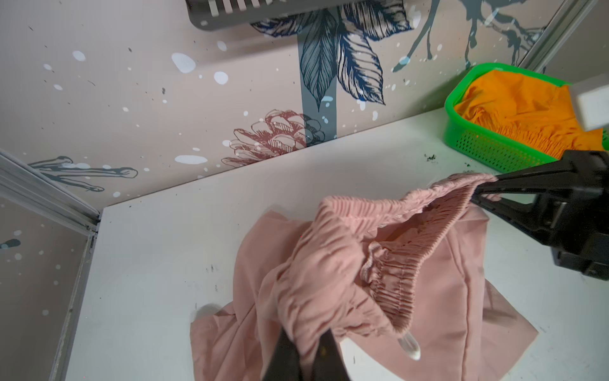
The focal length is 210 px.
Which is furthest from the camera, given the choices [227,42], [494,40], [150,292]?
[494,40]

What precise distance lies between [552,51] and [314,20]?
652 mm

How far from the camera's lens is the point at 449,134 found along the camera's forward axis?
0.513 meters

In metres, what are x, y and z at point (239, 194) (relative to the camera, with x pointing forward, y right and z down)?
(0.496, -0.148, 0.020)

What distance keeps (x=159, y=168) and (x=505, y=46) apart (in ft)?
2.952

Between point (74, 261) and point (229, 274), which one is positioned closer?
point (229, 274)

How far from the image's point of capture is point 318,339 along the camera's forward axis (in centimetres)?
7.0

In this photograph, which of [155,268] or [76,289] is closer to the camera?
[155,268]

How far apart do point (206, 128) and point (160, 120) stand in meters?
0.082

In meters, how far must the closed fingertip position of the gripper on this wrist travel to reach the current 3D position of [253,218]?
0.383

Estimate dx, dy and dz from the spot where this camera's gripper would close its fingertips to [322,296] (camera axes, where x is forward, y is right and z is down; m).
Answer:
(-0.007, 0.008, -0.009)

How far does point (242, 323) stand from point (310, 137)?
16.19 inches

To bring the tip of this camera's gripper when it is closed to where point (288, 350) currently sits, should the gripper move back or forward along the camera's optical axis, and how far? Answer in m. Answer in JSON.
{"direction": "back", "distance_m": 0.028}

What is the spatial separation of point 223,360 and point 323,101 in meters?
0.497

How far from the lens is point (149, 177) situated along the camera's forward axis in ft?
1.629

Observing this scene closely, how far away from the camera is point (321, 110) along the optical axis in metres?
0.518

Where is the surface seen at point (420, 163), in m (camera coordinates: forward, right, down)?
(0.514, 0.282, -0.049)

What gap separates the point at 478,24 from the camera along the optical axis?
0.481 metres

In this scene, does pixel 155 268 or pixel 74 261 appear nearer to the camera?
pixel 155 268

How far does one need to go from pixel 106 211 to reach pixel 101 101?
25.4 centimetres

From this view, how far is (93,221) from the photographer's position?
1.653 feet

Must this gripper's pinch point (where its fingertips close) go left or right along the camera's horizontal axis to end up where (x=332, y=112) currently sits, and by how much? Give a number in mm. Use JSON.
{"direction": "right", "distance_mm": 73}

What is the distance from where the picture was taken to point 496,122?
454mm

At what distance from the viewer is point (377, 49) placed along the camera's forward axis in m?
0.455

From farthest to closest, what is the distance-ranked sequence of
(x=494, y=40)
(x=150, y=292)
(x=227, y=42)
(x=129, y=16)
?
(x=494, y=40) → (x=150, y=292) → (x=227, y=42) → (x=129, y=16)

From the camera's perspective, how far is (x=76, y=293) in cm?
44.5

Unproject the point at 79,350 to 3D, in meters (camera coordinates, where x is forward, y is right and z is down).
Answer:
(0.351, -0.367, 0.252)
